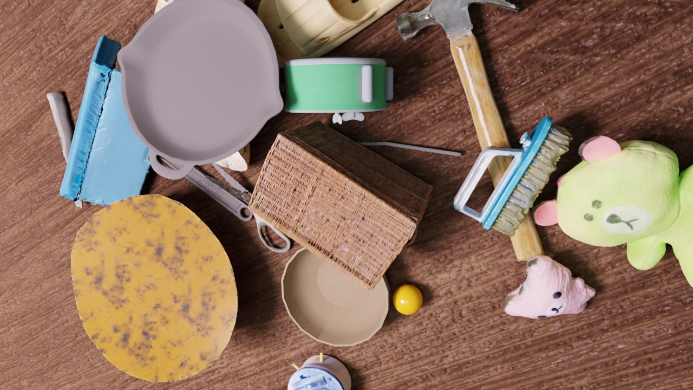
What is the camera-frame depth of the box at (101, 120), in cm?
72.1
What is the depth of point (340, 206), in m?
0.557
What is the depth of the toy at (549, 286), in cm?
60.1
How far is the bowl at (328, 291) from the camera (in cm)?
68.8
